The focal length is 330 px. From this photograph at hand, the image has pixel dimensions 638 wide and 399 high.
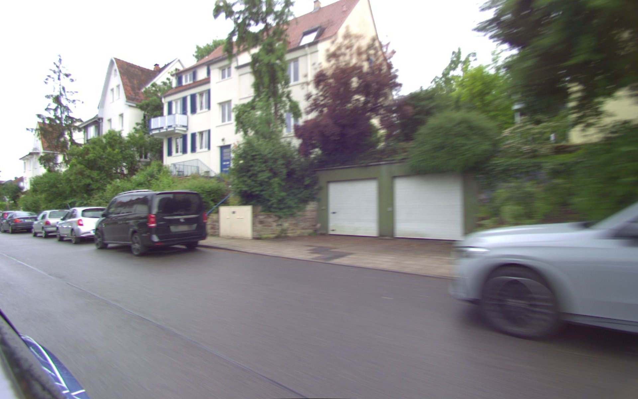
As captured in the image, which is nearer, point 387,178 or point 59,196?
point 387,178

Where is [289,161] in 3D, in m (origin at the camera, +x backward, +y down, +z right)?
(-15.18, -1.65, -1.11)

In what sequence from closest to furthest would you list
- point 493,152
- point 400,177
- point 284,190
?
point 493,152
point 400,177
point 284,190

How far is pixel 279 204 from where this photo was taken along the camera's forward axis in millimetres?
13161

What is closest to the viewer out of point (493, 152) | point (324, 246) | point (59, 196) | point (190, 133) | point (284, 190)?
point (324, 246)

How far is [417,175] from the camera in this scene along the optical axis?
11.8m

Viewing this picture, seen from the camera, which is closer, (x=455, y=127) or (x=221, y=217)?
(x=455, y=127)

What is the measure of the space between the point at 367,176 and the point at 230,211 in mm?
5666

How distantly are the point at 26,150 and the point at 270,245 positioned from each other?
62.2 metres

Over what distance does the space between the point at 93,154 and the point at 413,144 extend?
24860 millimetres

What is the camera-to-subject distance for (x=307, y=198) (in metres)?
14.3

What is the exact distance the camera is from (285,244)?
1034 centimetres

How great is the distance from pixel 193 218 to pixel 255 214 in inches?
109

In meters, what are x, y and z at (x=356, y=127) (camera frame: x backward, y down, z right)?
(-12.37, -2.58, 1.58)

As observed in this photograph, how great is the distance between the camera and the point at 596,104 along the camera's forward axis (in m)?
8.33

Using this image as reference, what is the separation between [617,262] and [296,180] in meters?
12.3

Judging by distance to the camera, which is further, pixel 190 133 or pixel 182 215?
pixel 190 133

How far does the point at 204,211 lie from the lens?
34.8 feet

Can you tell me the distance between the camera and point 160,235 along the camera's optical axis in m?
9.31

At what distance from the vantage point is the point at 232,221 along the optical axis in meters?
13.3

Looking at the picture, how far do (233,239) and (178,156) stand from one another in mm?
16836

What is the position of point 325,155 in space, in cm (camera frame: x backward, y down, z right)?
(-1527, -190, 52)

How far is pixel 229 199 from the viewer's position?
680 inches
